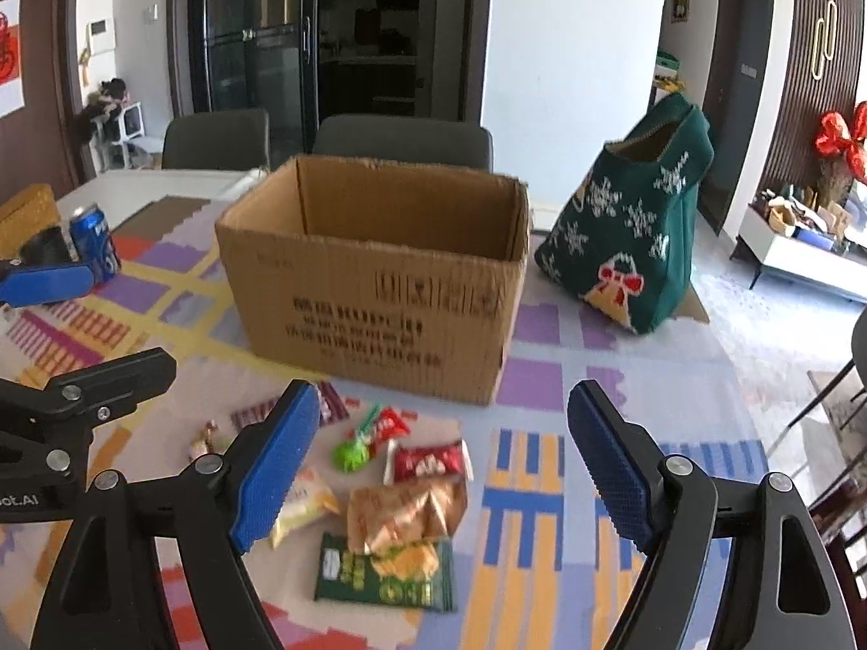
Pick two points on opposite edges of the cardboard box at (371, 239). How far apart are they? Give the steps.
Real span ≈ 20.3 cm
Opposite edges: (347, 378), (385, 162)
Span in the image = √((385 - 347)² + (378 - 162)²) = 219 px
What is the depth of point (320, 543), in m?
0.212
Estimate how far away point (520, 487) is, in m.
0.260
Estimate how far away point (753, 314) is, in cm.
160.3
